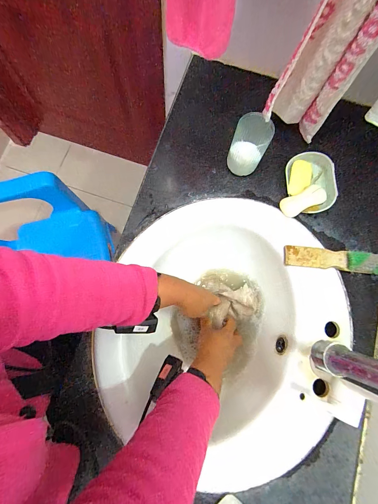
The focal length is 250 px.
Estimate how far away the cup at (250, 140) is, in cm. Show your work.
Endpoints: (262, 113), (232, 173)
Physical size ≈ 13.0 cm
Size in pixels = √((262 − 232)² + (173 − 113)²) = 67 px
Distance = focal length × physical size ÷ size in pixels = 250 × 13.0 ÷ 67 = 48.5 cm
